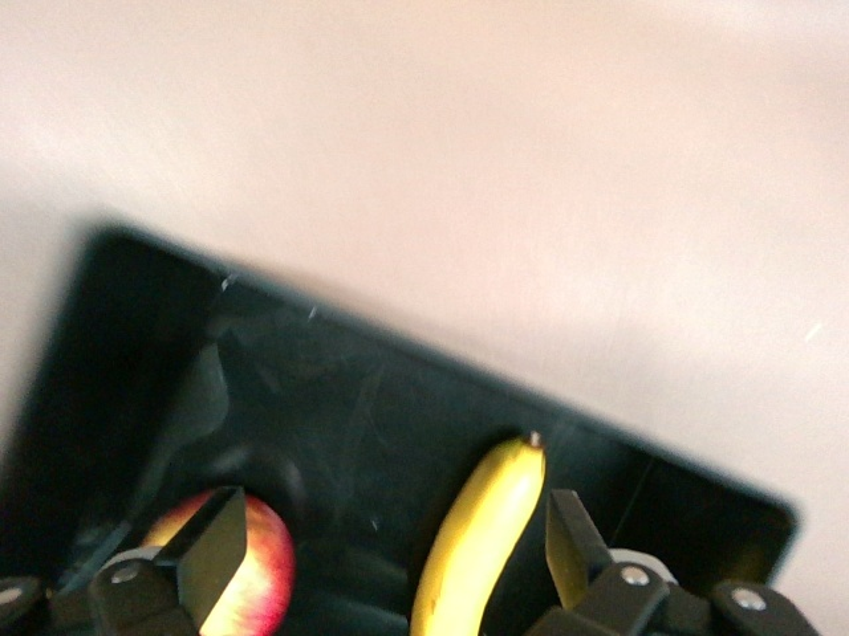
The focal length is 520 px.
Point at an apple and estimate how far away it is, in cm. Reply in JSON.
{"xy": [252, 606], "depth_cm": 24.0}
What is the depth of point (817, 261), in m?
0.321
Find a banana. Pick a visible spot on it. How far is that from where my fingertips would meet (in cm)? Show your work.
Where the fingertips would meet: pixel (396, 517), depth ≈ 16.4 cm
Banana: pixel (482, 529), depth ≈ 27.4 cm
Forward = object depth - fingertip depth = 27.4 - 16.4 = 11.0 cm
Right of the fingertips ≈ 3.9 cm
Down from the fingertips ≈ 4.8 cm
Straight-line distance = sqrt(forward^2 + right^2 + down^2) = sqrt(11.0^2 + 3.9^2 + 4.8^2) = 12.6 cm
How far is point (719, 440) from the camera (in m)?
0.330
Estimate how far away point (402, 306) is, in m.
0.296
